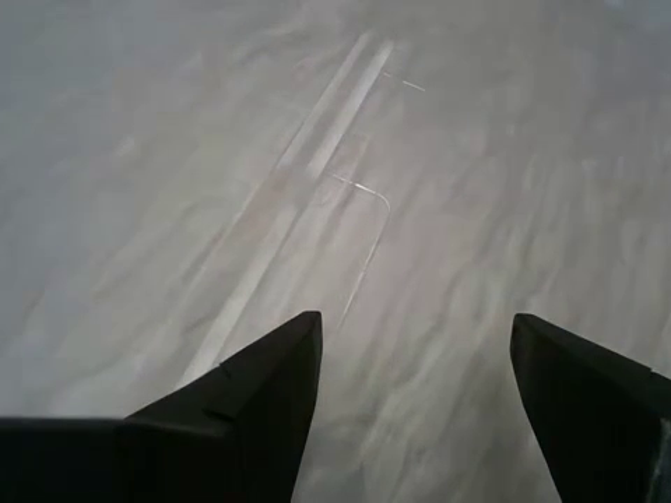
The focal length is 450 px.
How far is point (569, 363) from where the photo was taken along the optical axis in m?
0.076

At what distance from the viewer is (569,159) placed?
15.2 cm

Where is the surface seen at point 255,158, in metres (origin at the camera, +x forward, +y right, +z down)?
(0.140, -0.024, -0.028)

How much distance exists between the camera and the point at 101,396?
105 millimetres

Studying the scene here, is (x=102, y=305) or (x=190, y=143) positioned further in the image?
(x=190, y=143)

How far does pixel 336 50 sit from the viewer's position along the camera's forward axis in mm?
166

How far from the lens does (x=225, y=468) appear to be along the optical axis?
0.056m

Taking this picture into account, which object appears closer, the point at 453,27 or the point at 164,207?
the point at 164,207

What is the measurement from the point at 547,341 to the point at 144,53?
0.152 m

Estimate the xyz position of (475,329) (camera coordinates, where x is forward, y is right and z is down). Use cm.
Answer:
(12.0, 3.8, 2.1)

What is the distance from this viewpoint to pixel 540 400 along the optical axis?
0.283 feet

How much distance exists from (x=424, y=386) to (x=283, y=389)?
0.048m

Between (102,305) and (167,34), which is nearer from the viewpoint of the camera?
(102,305)

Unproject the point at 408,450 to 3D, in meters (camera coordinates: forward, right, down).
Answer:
(0.104, 0.017, 0.047)

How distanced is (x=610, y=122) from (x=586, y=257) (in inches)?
2.49

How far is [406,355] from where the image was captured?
0.115 metres

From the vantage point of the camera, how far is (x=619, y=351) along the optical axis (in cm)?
12.0

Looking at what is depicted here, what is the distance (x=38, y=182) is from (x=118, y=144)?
0.077 ft

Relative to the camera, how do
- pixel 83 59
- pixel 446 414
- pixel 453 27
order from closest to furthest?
pixel 446 414 < pixel 83 59 < pixel 453 27

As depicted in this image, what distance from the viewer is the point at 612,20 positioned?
0.632 ft

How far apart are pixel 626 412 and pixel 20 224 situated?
0.465 ft

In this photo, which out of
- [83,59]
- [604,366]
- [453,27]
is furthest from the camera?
[453,27]

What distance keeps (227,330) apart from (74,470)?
0.078m
